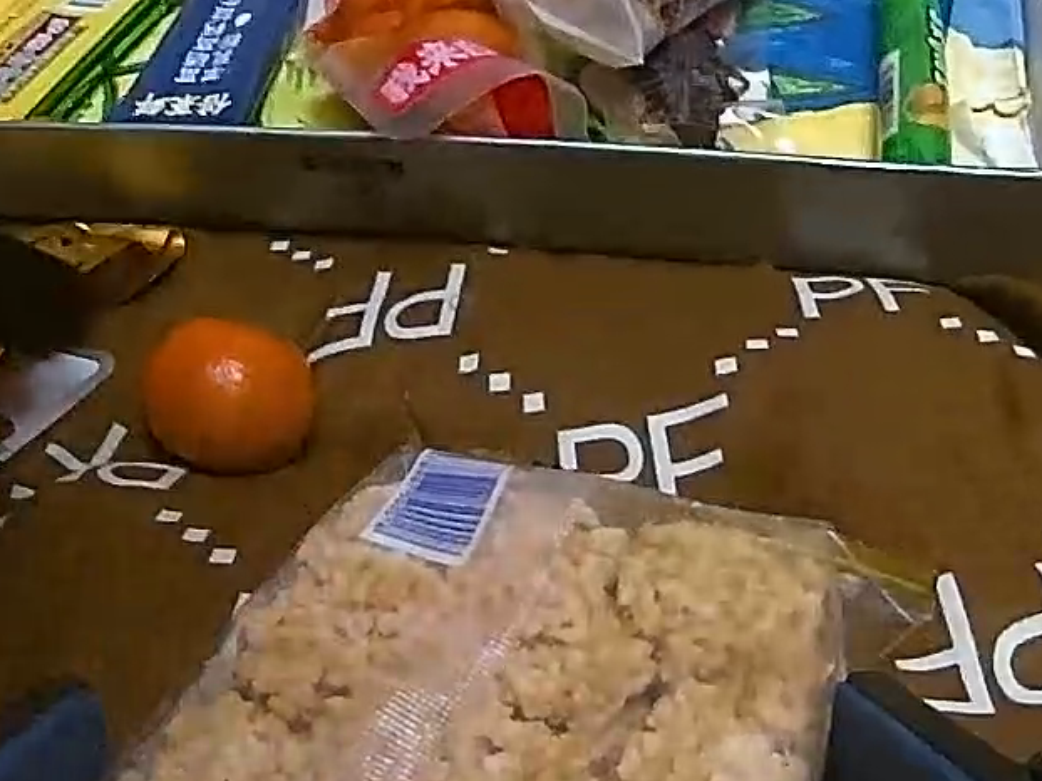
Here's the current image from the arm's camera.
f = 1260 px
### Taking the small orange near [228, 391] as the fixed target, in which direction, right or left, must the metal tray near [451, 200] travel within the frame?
Left.

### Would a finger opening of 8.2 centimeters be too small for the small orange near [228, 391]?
No.

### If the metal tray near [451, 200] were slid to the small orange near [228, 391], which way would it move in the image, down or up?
Down.

